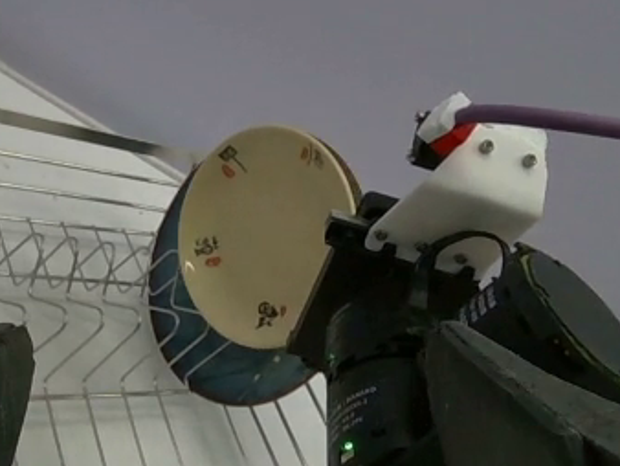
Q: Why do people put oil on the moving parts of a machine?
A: Oil reduces friction, so the parts move smoothly and wear out more slowly.
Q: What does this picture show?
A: It shows a black robotic device with a white bracket beside two plates and a metal wire rack.
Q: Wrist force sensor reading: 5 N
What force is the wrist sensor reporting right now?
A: The wrist sensor is reporting 5 N.
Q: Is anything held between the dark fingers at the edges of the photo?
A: No, nothing is gripped between the fingers at the edges of the photo.
Q: In the left-right direction, how far is the cream plate near (261,232) from the fingers?
A: The lateral shift required before the jaws line up with the cream plate near (261,232) is 10 mm to the right.
Q: Along the tool's pointing axis, how far past the tip is the cream plate near (261,232)?
A: The approach depth from the fingertips to the cream plate near (261,232) is about 256 mm.
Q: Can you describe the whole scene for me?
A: A cream plate with small drawings around its rim sits in front of a darker bluish plate, beside a metal wire rack. A black robotic device with a white bracket and a purple cable is right next to the plates. Behind them is a plain greyish-purple surface, and dark gripper fingers show at the lower edges.
